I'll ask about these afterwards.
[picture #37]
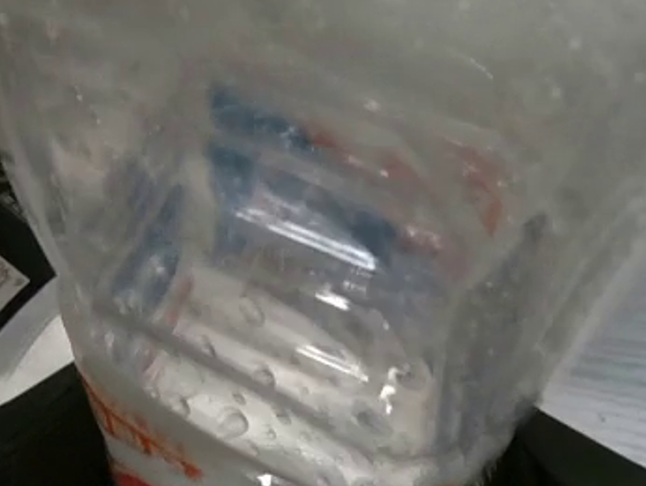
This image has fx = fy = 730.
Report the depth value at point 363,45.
11.0 centimeters.

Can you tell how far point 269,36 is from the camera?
11.4 centimeters.

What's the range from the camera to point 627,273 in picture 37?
12.8 centimeters.

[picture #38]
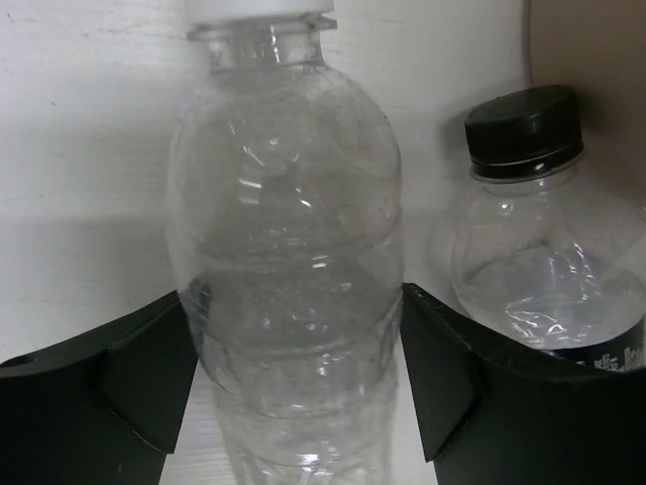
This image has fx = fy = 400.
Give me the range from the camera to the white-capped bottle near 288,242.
12.0 centimeters.

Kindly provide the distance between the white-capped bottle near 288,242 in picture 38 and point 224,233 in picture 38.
1.9 centimeters.

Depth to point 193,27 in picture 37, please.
11.9 centimeters.

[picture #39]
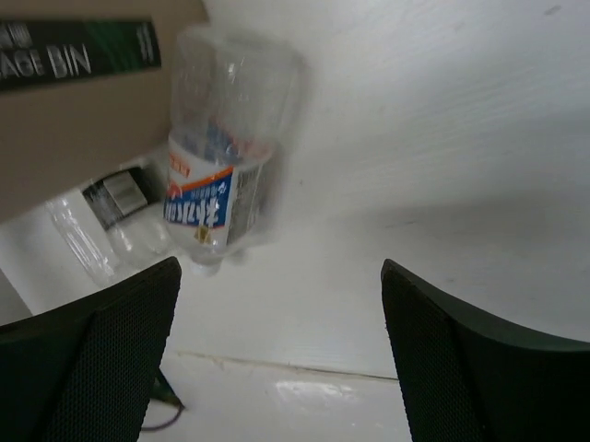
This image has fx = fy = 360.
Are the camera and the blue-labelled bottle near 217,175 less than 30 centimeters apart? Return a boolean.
True

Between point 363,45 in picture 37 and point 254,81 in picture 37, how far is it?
1.8 centimeters.

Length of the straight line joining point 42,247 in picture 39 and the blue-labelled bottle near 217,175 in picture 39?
45.6 centimeters.

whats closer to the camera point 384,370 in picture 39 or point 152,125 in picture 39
Point 152,125 in picture 39.

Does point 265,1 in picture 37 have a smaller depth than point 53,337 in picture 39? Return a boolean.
False

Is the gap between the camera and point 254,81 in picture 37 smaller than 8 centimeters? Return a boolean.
False

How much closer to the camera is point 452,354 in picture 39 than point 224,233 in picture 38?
3.9 centimeters.

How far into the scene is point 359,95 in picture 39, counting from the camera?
23.2 centimeters.

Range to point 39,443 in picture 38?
6.3 centimeters.

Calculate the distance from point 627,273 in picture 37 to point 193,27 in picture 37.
8.5 centimeters.

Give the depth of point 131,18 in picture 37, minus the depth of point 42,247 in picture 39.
-41.9 centimeters.

